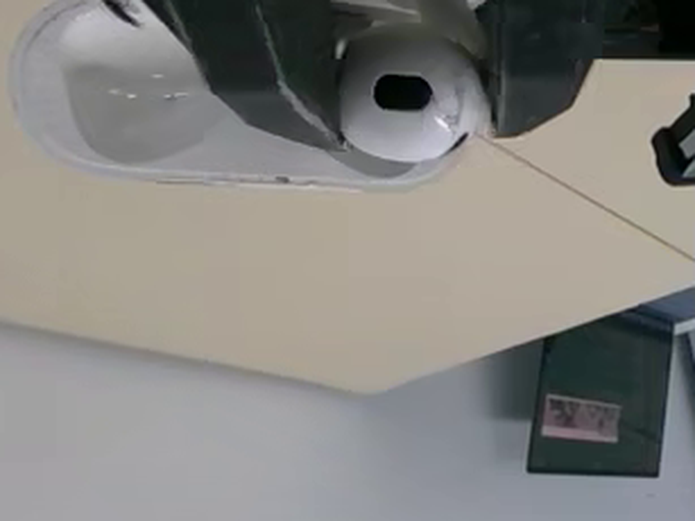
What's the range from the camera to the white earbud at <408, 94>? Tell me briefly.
Roughly 3.6 inches.
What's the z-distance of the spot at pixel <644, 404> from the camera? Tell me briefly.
It's about 40.4 inches away.
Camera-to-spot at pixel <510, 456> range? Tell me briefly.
I'd say 37.6 inches.
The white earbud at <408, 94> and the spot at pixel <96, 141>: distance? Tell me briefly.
The distance is about 1.7 inches.
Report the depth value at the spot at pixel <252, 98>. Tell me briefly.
The depth is 3.2 inches.
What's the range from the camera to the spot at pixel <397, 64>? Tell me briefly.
The camera is 3.6 inches from the spot at pixel <397, 64>.
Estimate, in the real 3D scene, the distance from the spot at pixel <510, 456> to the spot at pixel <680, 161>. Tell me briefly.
Approximately 32.2 inches.
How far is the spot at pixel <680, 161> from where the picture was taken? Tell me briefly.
7.0 inches from the camera.
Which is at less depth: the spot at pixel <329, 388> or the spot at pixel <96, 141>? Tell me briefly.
The spot at pixel <96, 141> is closer to the camera.
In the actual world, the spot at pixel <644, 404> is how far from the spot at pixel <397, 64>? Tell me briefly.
Somewhere around 40.0 inches.
